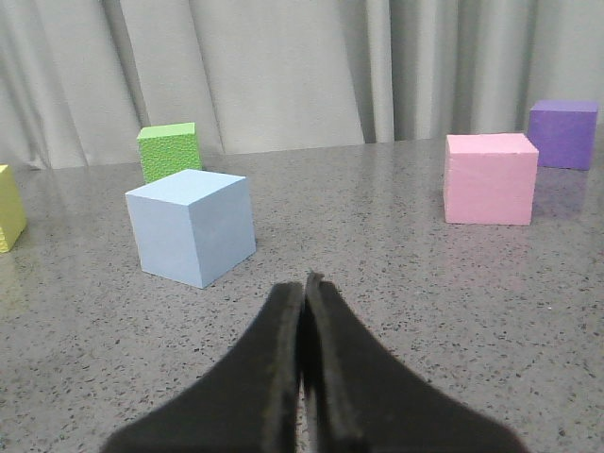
<question>Give me the range from the camera to the spot at pixel (3, 411).
(A) 221 millimetres
(B) 130 millimetres</question>
<answer>A</answer>
<question>Need depth of the spot at pixel (12, 29) from the camera.
(A) 238 millimetres
(B) 565 millimetres
(C) 367 millimetres
(D) 869 millimetres</question>
<answer>B</answer>
<question>Depth of the spot at pixel (410, 198) from the viewer?
(A) 616 millimetres
(B) 438 millimetres</question>
<answer>B</answer>
<question>Between the spot at pixel (226, 75) and the spot at pixel (92, 349), what's closest to the camera?
(A) the spot at pixel (226, 75)
(B) the spot at pixel (92, 349)</question>
<answer>B</answer>
<question>In terms of distance to the camera, which is greater: the spot at pixel (108, 338) or the spot at pixel (155, 134)?
(A) the spot at pixel (155, 134)
(B) the spot at pixel (108, 338)</question>
<answer>A</answer>
